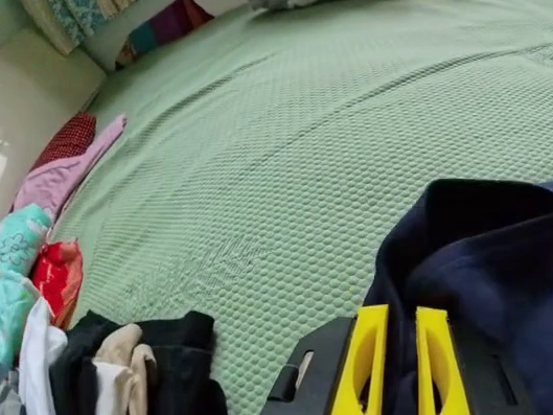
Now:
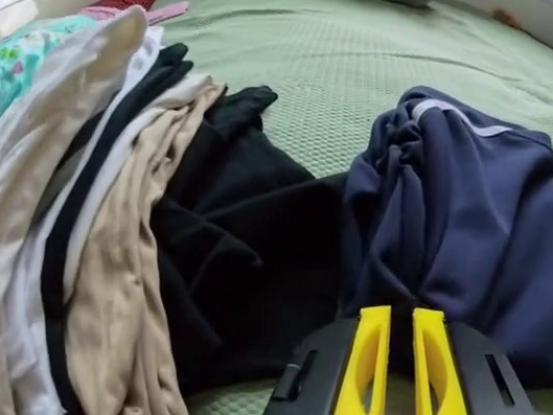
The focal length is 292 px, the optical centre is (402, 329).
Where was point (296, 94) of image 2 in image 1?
[244, 280]
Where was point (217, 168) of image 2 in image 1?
out of view
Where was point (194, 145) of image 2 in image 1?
out of view
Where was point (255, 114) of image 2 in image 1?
[199, 405]
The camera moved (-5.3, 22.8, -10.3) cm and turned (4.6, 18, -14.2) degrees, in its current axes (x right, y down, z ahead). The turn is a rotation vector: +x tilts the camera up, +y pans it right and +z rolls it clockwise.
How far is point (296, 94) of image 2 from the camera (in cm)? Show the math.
Match in image 1: (244, 280)
Lens distortion: too large to triangulate
Depth by eye ≈ 28.3 cm
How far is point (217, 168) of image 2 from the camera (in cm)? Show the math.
Match in image 1: out of view, so can't triangulate
Depth by eye ≈ 19.3 cm
